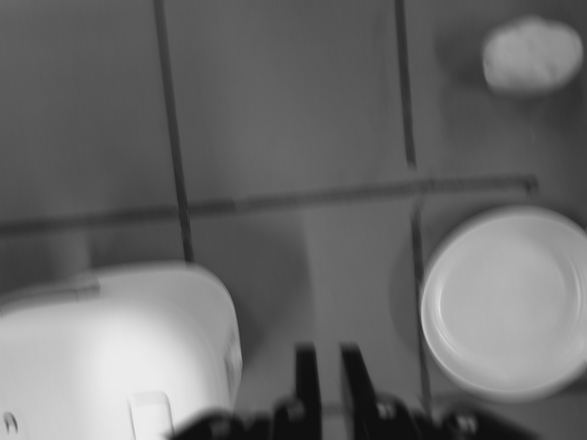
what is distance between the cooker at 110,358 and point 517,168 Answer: 0.417 m
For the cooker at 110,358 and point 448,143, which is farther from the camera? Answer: point 448,143
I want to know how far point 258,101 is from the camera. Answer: 0.437 m
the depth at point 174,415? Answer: 0.281 m
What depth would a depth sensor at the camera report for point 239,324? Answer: 0.463 m
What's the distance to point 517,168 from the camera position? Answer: 0.446 m
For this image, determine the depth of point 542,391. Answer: 0.446 m
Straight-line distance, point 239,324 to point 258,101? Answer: 0.240 m
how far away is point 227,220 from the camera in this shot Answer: 0.450 m
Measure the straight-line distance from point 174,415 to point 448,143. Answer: 0.355 m
